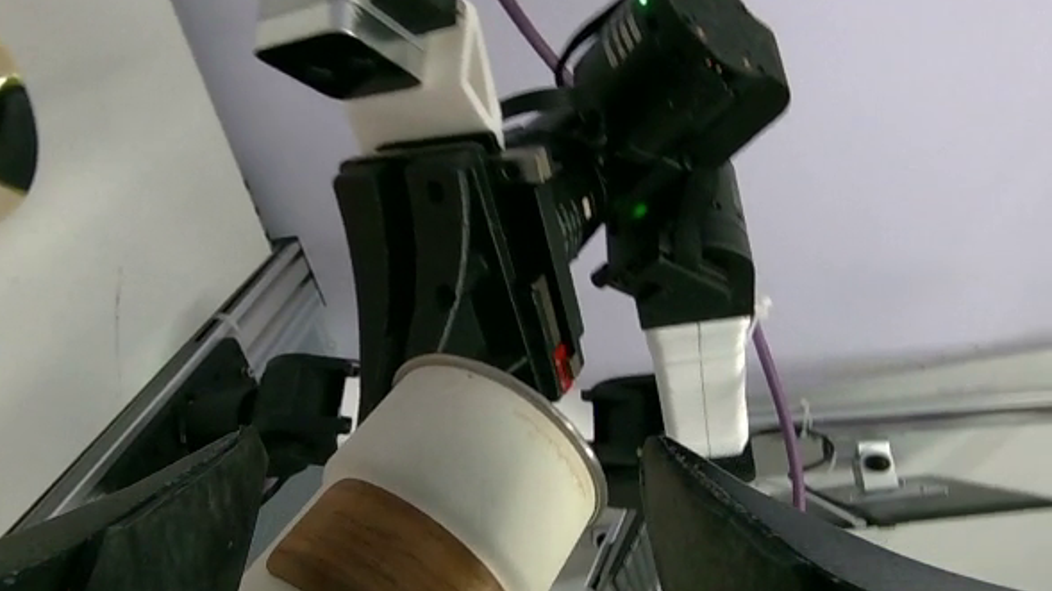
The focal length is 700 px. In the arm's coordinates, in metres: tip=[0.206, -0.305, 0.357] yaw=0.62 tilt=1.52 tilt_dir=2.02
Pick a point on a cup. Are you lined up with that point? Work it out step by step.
Cup: pixel (427, 556)
Going straight down, the gripper lands: left of the image
Offset right in the image ≈ 0.020 m
Offset up in the image ≈ -0.018 m
Image right, in the arm's axes = (cos(yaw), sin(yaw)) = (cos(0.62), sin(0.62)) = (0.814, 0.581)
Image up, in the arm's axes = (-sin(yaw), cos(yaw)) = (-0.581, 0.814)
Move = offset right × image right + offset up × image up = 0.020 × (0.814, 0.581) + (-0.018) × (-0.581, 0.814) = (0.027, -0.003) m
Goal = tip + move = (0.206, -0.305) + (0.027, -0.003) = (0.233, -0.308) m
Distance to move = √(0.027² + (-0.003)²) = 0.027 m
Lined up (within 0.02 m)? 0.027 ≥ 0.02, so no
